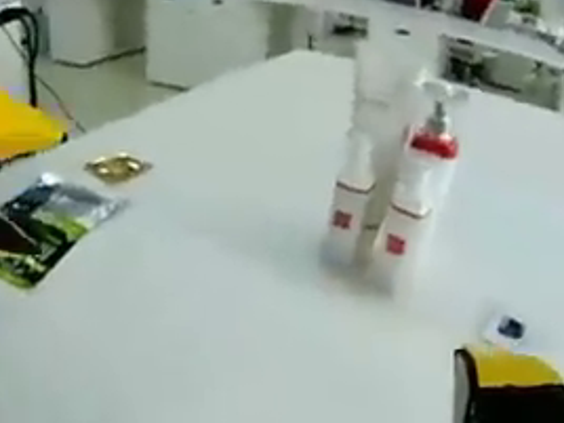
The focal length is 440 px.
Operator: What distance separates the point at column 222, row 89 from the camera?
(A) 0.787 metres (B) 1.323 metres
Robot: (A) 0.787 metres
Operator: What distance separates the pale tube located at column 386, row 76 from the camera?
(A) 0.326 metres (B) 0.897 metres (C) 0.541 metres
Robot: (A) 0.326 metres
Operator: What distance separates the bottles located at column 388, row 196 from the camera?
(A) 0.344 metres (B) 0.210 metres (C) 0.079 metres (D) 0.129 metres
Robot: (A) 0.344 metres
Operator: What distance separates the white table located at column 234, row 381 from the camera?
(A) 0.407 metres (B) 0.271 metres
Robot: (B) 0.271 metres
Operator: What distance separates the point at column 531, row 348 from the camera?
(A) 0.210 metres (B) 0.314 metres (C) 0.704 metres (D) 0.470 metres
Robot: (B) 0.314 metres
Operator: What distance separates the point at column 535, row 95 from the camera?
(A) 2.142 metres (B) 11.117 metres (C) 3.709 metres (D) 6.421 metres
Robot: (C) 3.709 metres
